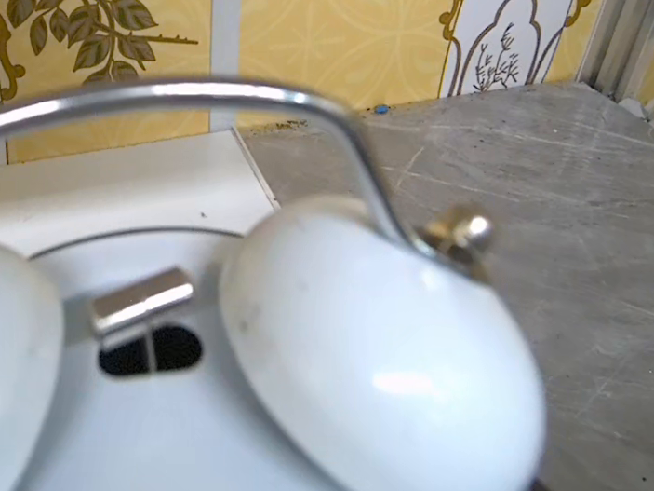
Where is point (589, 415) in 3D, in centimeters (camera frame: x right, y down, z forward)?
(12.9, 7.8, 40.8)

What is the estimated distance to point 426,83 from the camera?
66.2 centimetres

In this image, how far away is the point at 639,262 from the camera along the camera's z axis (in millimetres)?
506

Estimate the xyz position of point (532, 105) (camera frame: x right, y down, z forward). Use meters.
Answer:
(0.183, -0.128, 0.654)

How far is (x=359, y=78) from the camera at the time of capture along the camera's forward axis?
62.4 cm

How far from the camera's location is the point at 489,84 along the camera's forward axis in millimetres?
701

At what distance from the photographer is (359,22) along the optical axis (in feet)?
1.92

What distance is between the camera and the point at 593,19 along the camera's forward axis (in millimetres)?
709

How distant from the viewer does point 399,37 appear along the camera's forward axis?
0.61m

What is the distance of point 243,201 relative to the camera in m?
0.23

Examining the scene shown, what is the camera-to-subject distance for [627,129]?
0.63m

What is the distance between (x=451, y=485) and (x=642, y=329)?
425 mm

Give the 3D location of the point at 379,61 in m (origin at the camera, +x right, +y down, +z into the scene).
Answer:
(0.047, -0.167, 0.622)
